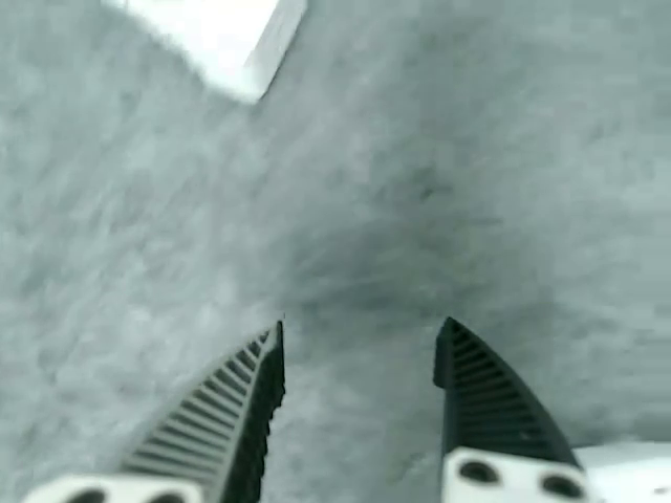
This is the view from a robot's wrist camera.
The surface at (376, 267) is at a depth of 13.7 centimeters.
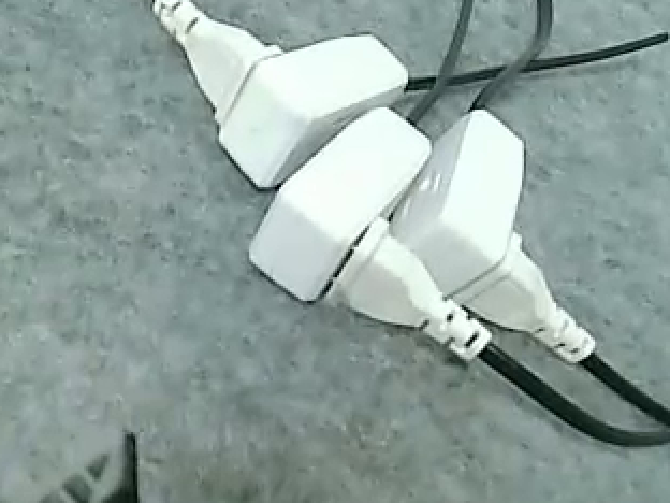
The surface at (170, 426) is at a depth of 17.7 centimeters.
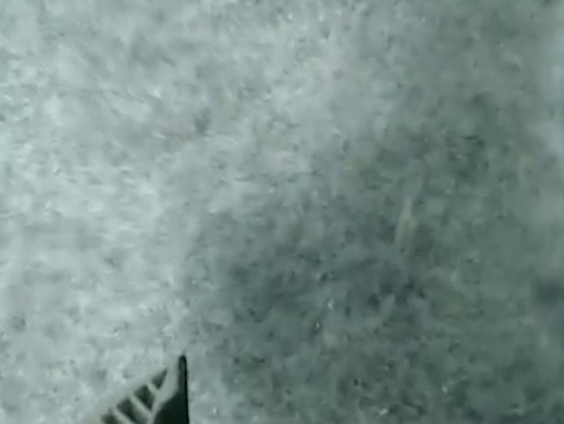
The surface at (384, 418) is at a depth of 14.8 centimeters.
